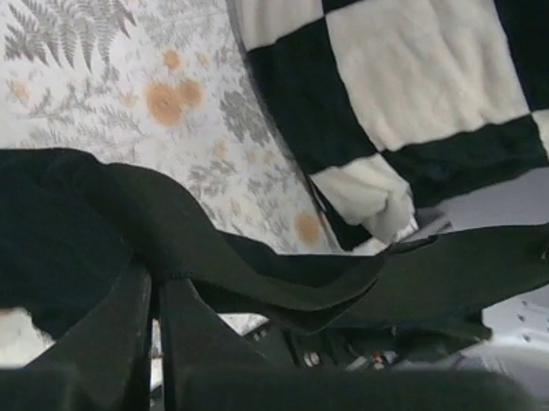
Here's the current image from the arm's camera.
i need the depth for the spot at pixel [366, 223]
Give it in mm. Just the number.
730
i need the depth for the spot at pixel [535, 24]
Give it in mm. Just the number.
559
i need the depth for the spot at pixel [143, 316]
Give it in mm. Just the number.
97
i need the depth for the spot at pixel [143, 70]
Give it in mm. Just the number.
563
i need the depth for the spot at pixel [502, 117]
Give it in mm. Just the number.
598
i need the depth for the spot at pixel [284, 149]
Give it in mm. Just the number.
692
